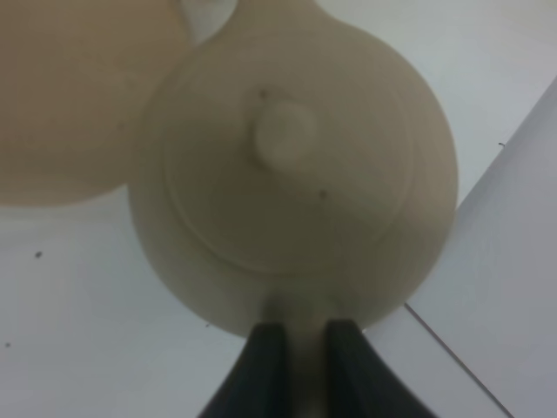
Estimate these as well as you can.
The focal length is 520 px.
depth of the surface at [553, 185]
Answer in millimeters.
The depth is 429 mm.
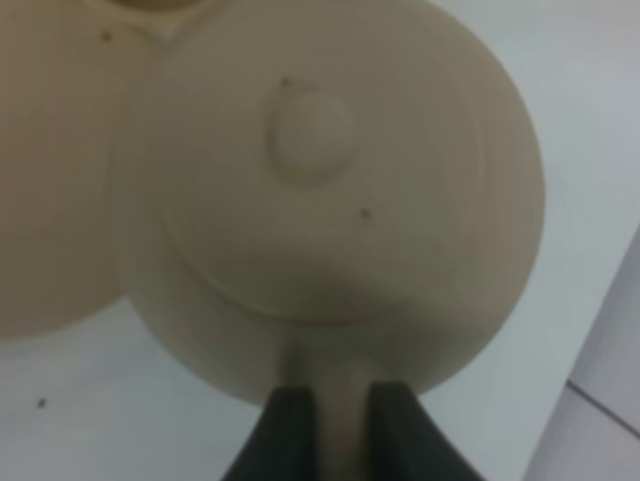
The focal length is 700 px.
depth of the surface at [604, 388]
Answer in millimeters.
The depth is 459 mm.
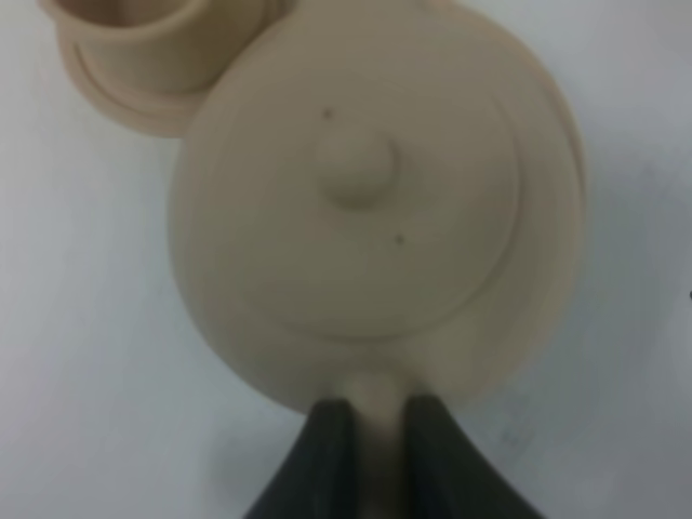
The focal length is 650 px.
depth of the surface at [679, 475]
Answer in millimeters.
The depth is 173 mm.
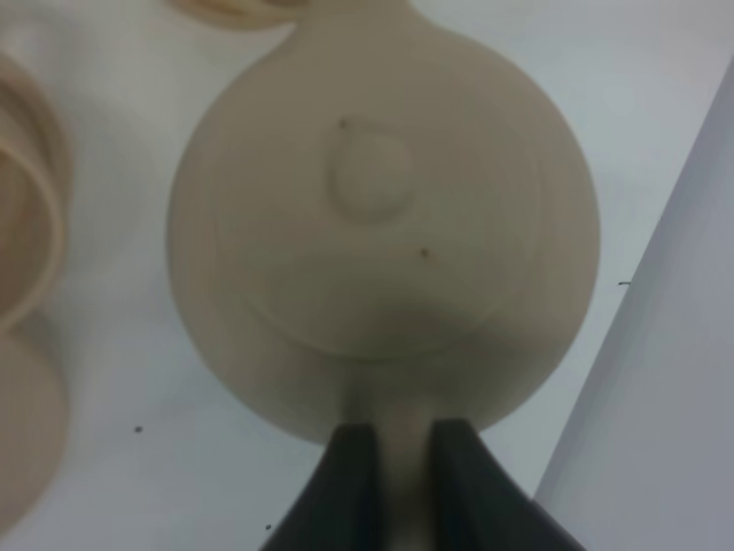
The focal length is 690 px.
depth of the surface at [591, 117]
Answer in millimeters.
The depth is 314 mm.
